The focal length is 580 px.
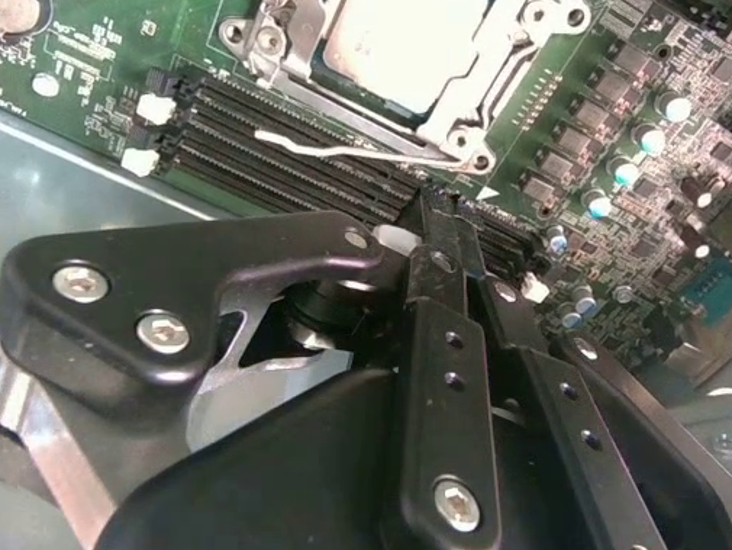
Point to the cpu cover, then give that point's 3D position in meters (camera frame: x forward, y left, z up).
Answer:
(437, 126), at (0.191, -0.024, 0.050)

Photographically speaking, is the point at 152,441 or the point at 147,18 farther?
the point at 147,18

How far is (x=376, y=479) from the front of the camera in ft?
0.230

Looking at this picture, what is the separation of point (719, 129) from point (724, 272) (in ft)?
0.189

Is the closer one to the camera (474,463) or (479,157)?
(474,463)

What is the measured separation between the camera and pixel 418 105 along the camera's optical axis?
0.610 ft

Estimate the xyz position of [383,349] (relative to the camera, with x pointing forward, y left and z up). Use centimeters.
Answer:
(10.1, -0.3, -1.3)

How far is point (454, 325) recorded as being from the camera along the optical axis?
0.312 feet

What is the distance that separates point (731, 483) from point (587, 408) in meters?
0.028

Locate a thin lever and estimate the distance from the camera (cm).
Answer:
[339, 151], 20.3 cm

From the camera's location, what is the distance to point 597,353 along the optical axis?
0.379 feet

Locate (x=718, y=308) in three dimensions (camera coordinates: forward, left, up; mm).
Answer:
(219, -139, -13)

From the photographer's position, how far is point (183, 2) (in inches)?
7.14

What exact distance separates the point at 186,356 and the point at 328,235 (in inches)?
1.68

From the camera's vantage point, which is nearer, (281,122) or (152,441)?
(152,441)

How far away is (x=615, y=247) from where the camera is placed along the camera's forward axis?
21.9 centimetres

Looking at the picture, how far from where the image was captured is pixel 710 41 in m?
0.175

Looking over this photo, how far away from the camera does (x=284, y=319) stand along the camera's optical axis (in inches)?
4.27

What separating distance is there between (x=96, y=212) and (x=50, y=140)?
0.097 feet
